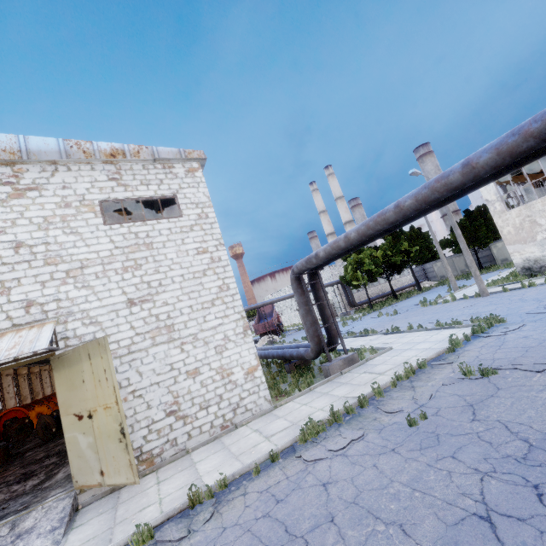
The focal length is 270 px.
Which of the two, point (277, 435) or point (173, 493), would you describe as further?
point (277, 435)

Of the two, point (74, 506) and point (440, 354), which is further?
point (440, 354)

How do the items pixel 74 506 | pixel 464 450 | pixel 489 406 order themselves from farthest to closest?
1. pixel 74 506
2. pixel 489 406
3. pixel 464 450

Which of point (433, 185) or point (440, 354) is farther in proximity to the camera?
point (440, 354)

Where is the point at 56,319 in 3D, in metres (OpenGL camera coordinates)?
(-6.90, -1.48, -8.71)

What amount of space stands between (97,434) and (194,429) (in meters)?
3.10

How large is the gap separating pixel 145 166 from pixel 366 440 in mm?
12259

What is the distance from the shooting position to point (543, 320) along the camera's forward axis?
10.6 m

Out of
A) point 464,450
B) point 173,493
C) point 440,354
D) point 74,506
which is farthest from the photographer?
point 440,354

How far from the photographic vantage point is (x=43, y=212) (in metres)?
9.41

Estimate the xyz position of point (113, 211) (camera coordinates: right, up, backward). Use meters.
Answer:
(-8.56, 3.33, -14.69)

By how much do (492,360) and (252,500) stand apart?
8.01 metres

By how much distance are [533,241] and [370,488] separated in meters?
24.0

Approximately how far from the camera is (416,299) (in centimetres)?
3153

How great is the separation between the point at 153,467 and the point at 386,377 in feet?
27.0

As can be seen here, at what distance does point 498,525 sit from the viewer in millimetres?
3479

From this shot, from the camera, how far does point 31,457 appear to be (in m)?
13.3

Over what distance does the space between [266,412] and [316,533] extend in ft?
20.2

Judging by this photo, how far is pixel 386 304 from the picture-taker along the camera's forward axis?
34.3 meters

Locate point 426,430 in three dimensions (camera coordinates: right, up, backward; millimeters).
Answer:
(3362, -3437, -5961)

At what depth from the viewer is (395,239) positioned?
1660 inches

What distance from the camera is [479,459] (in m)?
4.66

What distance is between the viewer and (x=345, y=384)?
1065 cm
